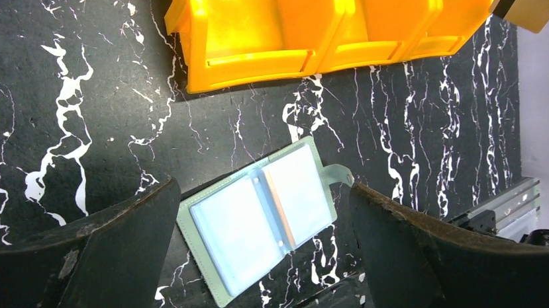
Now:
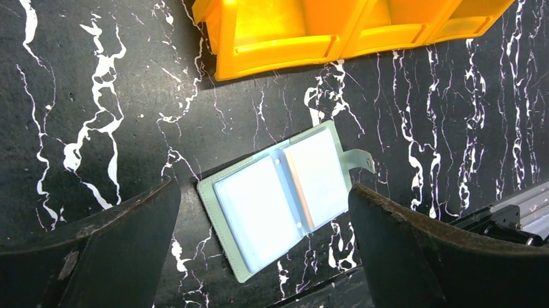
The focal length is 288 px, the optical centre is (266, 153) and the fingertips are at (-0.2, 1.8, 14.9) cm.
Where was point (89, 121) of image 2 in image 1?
[54, 148]
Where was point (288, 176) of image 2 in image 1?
[267, 194]
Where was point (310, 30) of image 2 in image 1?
[287, 44]
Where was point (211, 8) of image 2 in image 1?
[182, 19]
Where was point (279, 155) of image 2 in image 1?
[258, 174]
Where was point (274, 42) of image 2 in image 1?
[249, 55]
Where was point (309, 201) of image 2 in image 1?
[289, 218]
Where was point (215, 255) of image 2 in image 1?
[194, 280]
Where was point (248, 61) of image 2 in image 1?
[221, 74]
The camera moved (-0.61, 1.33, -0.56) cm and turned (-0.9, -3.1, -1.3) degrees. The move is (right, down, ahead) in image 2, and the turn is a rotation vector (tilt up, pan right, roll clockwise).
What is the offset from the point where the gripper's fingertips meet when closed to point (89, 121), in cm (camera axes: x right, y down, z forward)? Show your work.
Same point in image 1: (54, 148)
Lens distortion: small
With the camera's turn undone = (54, 148) rotated by (0.9, 3.1, 1.3) degrees = (77, 139)
Disparity in y = 139 − 121 = 18 px
Pixels from centre = 139 − 153 = -14 px
Depth = (focal length × move down − pixels from centre × move ahead) / disparity = (288 × 1.33 − (-14) × (-0.56)) / 18 = (383.04 − 7.84) / 18 = 375.2 / 18 = 20.8 cm
Right of the camera ≈ -13.0 cm
Down from the camera ≈ -2.3 cm
From the fingertips = (right, down, depth) − fingertips = (-13.0, -2.3, 20.8) − (-0.2, 1.8, 14.9) = (-12.8, -4.1, 5.9) cm
If I closed now, would that point be between the fingertips? no
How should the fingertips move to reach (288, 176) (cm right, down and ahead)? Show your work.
Same point in image 1: (267, 194)
Lens distortion: small
With the camera's turn undone = (267, 194) rotated by (0.9, 3.1, 1.3) degrees = (282, 190)
Disparity in y = 190 − 176 = 14 px
Pixels from centre = 190 − 153 = 37 px
Depth = (focal length × move down − pixels from centre × move ahead) / disparity = (288 × 1.33 − 37 × (-0.56)) / 14 = (383.04 − (-20.72)) / 14 = 403.76 / 14 = 28.8 cm
Right of the camera = (x − centre x) × depth / focal length = (288 − 266) × 28.8 / 288 = 2.2 cm
Down from the camera = (y − centre y) × depth / focal length = (176 − 153) × 28.8 / 288 = 2.3 cm
From the fingertips = (right, down, depth) − fingertips = (2.2, 2.3, 28.8) − (-0.2, 1.8, 14.9) = (2.4, 0.5, 13.9) cm
If I closed now, would that point be between the fingertips? no
